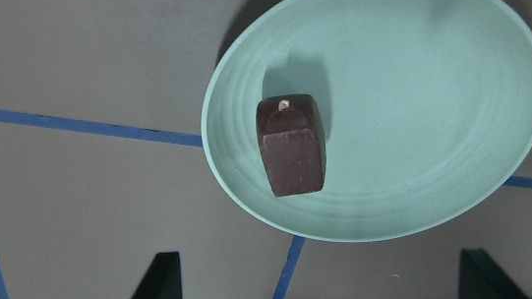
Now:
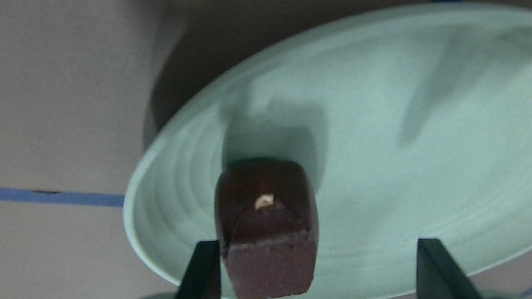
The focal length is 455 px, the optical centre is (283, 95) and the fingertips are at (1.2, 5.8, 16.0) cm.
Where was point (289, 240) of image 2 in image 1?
[301, 131]
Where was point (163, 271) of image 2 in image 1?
[227, 188]
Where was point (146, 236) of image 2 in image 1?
[215, 154]
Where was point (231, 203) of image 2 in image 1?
[265, 111]
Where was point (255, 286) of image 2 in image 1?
[282, 176]
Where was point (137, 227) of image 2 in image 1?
[209, 140]
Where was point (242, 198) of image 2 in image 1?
[271, 107]
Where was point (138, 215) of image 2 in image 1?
[209, 130]
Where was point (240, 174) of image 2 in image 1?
[272, 99]
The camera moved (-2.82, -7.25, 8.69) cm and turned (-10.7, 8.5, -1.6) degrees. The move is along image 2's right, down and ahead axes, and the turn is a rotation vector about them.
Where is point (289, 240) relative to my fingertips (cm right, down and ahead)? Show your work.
In image 1: (301, 131)
Lens distortion: small
Without the rotation = (301, 131) rotated by (10.7, -8.5, 1.6) degrees = (233, 45)
Disparity in y = 45 - 240 = -195 px
Pixels from centre = 45 - 95 = -50 px
Depth = (focal length * move down - pixels from centre * move ahead) / disparity = (455 * (-7.25) - (-50) * 8.69) / (-195) = (-3298.75 - (-434.5)) / (-195) = -2864.25 / (-195) = 14.7 cm
Right of the camera = (x - centre x) * depth / focal length = (289 - 283) * 14.7 / 455 = 0.2 cm
Down from the camera = (y - centre y) * depth / focal length = (240 - 95) * 14.7 / 455 = 4.7 cm
From the fingertips = (right, down, depth) - fingertips = (0.2, 4.7, 14.7) - (1.2, 5.8, 16.0) = (-1.0, -1.1, -1.3) cm
Between the fingers? maybe
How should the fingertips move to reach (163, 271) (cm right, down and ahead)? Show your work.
In image 1: (227, 188)
Lens distortion: small
Without the rotation = (227, 188) rotated by (10.7, -8.5, 1.6) degrees = (157, 101)
Disparity in y = 101 - 271 = -170 px
Pixels from centre = 101 - 95 = 6 px
Depth = (focal length * move down - pixels from centre * move ahead) / disparity = (455 * (-7.25) - 6 * 8.69) / (-170) = (-3298.75 - 52.14) / (-170) = -3350.89 / (-170) = 19.7 cm
Right of the camera = (x - centre x) * depth / focal length = (163 - 283) * 19.7 / 455 = -5.2 cm
Down from the camera = (y - centre y) * depth / focal length = (271 - 95) * 19.7 / 455 = 7.6 cm
From the fingertips = (right, down, depth) - fingertips = (-5.2, 7.6, 19.7) - (1.2, 5.8, 16.0) = (-6.4, 1.8, 3.7) cm
Between the fingers? no
